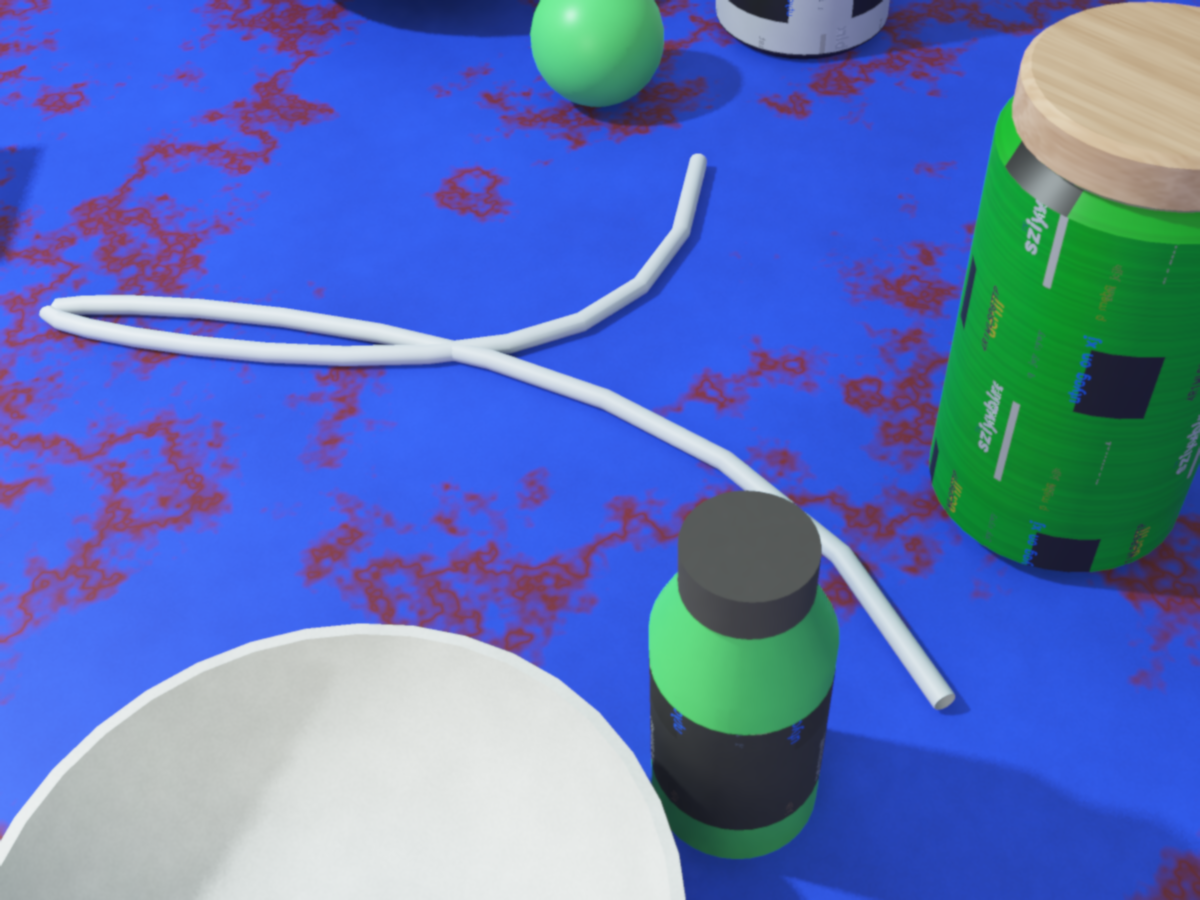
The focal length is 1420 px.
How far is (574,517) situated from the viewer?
43.0cm

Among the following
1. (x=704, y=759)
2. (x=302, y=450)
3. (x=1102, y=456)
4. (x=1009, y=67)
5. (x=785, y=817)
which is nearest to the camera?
(x=704, y=759)

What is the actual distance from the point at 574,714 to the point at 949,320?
0.735ft

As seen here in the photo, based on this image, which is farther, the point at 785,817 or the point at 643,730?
the point at 643,730

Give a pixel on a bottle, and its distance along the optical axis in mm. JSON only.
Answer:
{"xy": [741, 676], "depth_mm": 299}

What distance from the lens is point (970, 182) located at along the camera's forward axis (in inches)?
21.09

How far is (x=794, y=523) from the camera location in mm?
298

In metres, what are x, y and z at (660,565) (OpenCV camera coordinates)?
(0.018, 0.034, 0.416)

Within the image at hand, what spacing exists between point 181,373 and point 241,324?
2.9 cm

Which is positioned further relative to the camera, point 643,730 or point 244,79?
point 244,79

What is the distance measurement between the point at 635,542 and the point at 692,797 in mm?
103

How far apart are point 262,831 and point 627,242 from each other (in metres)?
0.257

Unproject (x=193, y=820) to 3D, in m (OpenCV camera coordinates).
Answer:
(-0.099, 0.091, 0.346)

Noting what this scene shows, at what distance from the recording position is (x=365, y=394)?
1.540ft

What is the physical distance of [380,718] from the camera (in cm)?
35.6

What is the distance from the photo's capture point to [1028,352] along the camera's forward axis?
354 mm

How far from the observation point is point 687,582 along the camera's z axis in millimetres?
293

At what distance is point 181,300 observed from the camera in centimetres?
49.5
